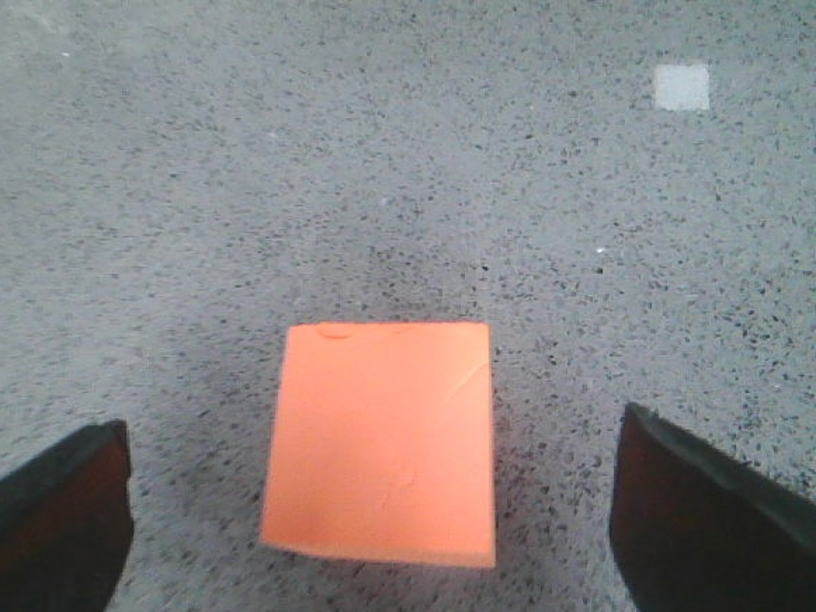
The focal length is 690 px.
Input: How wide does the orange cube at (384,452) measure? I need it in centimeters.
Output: 5.7 centimeters.
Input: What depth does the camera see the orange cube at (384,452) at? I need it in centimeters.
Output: 17.6 centimeters.
